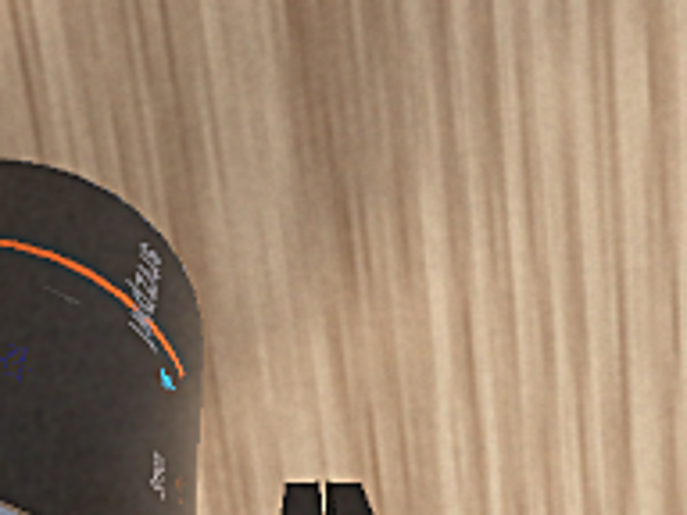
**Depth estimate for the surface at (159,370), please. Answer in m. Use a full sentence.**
The surface at (159,370) lies at roughly 0.220 m from the camera.

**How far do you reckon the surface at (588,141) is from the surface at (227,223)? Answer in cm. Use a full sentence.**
The actual distance between the surface at (588,141) and the surface at (227,223) is close to 6.7 cm.

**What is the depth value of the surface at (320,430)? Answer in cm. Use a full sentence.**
In this image, the depth of the surface at (320,430) is roughly 28.5 cm.

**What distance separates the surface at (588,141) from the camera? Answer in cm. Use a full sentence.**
From where the picture was taken, the surface at (588,141) is about 26.3 cm away.

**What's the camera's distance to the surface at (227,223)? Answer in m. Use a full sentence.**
The surface at (227,223) sits 0.265 m from the camera.

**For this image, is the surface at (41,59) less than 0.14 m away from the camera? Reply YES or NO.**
NO.

